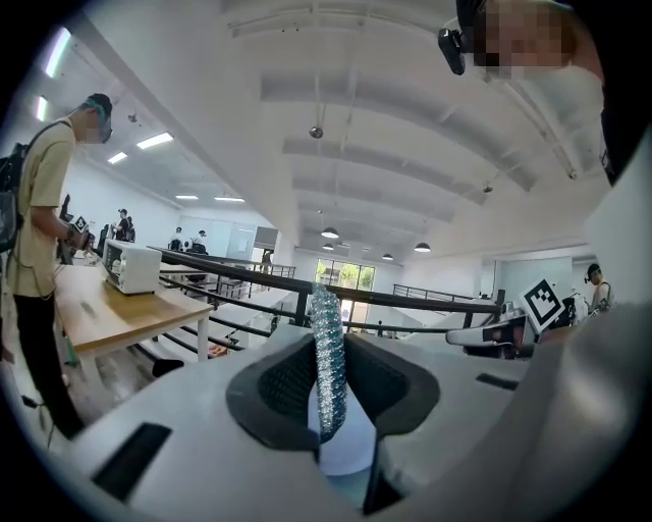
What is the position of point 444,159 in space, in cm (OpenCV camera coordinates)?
(253.6, -221.4, 252.8)

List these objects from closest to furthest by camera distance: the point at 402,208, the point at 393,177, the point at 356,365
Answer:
1. the point at 356,365
2. the point at 393,177
3. the point at 402,208

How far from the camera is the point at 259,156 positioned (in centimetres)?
243.7

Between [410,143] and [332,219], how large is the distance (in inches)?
164.41

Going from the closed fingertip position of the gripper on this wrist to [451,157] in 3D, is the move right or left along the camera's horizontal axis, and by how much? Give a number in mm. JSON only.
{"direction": "right", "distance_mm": 2612}

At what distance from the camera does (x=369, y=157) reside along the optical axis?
3149mm

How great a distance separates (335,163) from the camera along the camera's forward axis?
349.8 cm

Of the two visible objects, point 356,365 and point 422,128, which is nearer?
point 356,365

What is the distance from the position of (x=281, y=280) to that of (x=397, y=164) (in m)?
3.822

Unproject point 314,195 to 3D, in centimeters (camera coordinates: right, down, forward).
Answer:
(-47.1, -220.2, 492.1)

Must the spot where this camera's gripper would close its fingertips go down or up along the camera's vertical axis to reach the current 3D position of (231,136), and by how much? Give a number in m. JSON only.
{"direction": "up", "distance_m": 1.780}

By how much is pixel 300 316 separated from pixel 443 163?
4145 mm

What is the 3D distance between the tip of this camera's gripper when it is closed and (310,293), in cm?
88.9

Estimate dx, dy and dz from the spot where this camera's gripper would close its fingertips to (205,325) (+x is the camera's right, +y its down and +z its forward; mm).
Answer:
(-804, 367, 689)

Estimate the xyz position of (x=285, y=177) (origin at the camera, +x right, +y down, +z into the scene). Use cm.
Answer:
(-120.9, -236.0, 399.1)

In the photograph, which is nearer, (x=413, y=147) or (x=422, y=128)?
(x=422, y=128)

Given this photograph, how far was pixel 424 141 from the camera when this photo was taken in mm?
2253

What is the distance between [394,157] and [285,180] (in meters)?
2.950

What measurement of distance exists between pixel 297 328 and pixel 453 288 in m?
5.739

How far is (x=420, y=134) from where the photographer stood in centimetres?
211.8

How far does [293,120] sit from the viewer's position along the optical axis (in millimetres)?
2355

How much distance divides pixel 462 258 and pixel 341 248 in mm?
5030

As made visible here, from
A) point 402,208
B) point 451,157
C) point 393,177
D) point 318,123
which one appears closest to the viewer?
point 318,123

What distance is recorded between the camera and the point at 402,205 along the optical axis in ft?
15.165

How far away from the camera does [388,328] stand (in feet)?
3.285

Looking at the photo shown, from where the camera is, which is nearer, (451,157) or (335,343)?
(335,343)

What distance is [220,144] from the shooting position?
1.449m
